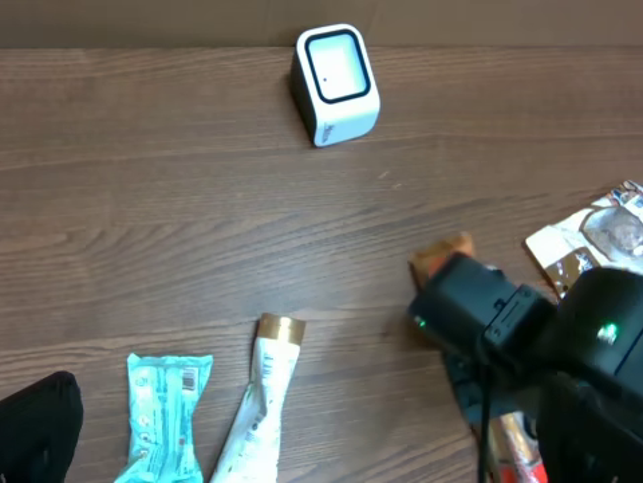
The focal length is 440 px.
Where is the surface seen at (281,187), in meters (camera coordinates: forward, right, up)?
(0.553, -0.051, 0.069)

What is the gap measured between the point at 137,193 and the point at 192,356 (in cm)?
20.3

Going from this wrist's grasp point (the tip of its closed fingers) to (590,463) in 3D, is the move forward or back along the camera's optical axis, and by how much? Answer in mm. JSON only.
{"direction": "back", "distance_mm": 23}

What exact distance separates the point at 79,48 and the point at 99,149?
15.2 centimetres

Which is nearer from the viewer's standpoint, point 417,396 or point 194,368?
point 194,368

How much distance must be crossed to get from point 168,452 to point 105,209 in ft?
0.905

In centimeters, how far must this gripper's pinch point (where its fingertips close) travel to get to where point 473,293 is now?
23.3

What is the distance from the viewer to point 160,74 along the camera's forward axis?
56.6 centimetres

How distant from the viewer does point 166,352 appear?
0.463 m

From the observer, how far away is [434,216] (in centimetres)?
58.7

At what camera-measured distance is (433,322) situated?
319 millimetres

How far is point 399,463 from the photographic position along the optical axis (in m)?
0.481

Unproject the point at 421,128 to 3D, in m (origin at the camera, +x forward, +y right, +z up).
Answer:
(0.628, 0.141, 0.162)

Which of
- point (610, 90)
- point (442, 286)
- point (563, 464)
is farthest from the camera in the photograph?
point (610, 90)

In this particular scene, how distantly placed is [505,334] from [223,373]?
0.995 ft

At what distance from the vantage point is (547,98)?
0.699m

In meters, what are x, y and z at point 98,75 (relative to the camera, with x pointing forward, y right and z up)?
(0.547, -0.289, 0.214)

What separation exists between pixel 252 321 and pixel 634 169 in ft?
2.069

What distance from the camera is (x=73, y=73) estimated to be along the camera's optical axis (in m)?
0.541

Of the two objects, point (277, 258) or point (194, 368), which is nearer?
point (194, 368)

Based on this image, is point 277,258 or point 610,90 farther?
point 610,90

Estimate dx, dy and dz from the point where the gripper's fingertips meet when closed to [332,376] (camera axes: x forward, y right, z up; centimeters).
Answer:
(39.9, 1.7, -11.9)

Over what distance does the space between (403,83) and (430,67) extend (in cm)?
5.8

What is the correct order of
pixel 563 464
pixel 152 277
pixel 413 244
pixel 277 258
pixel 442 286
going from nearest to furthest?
pixel 563 464, pixel 442 286, pixel 152 277, pixel 277 258, pixel 413 244

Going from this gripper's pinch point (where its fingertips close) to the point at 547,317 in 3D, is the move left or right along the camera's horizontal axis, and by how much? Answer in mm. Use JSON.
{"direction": "right", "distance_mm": 153}

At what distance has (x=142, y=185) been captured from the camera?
0.514m

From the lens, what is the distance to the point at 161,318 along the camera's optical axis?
47.3cm
